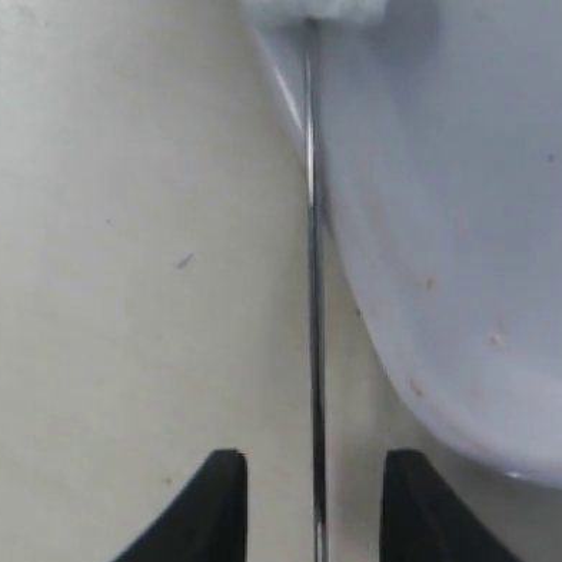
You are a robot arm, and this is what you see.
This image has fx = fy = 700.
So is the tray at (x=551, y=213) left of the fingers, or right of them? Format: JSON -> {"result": "right"}
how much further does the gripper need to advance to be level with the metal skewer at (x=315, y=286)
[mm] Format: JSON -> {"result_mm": 27}
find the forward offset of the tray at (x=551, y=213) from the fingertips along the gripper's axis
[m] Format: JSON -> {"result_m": 0.014}
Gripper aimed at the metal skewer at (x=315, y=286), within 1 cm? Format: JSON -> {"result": false}
